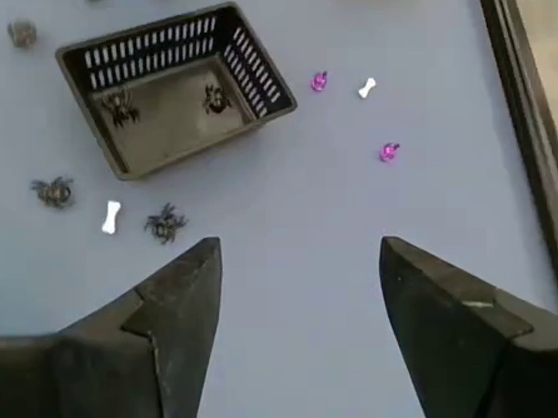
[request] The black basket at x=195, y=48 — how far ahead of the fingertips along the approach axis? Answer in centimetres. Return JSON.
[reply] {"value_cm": 29.0}
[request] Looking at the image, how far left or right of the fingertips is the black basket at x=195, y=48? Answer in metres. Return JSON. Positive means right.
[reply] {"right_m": -0.071}
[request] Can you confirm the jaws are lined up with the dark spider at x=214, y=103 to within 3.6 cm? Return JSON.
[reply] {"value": false}
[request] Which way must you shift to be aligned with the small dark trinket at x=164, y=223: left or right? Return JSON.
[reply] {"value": "left"}
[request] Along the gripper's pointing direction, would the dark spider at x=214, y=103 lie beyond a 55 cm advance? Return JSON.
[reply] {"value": false}
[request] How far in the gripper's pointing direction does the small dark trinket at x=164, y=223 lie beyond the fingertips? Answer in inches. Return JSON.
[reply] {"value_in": 7.9}
